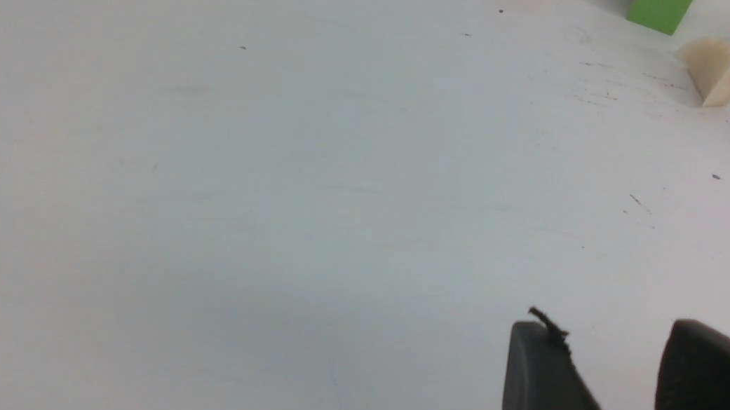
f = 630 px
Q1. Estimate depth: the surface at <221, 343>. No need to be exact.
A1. About 23 cm.

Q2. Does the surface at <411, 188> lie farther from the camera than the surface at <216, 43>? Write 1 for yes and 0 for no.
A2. 0

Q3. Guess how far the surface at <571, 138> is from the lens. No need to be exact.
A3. About 36 cm.

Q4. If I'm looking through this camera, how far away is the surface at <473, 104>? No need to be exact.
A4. About 36 cm.

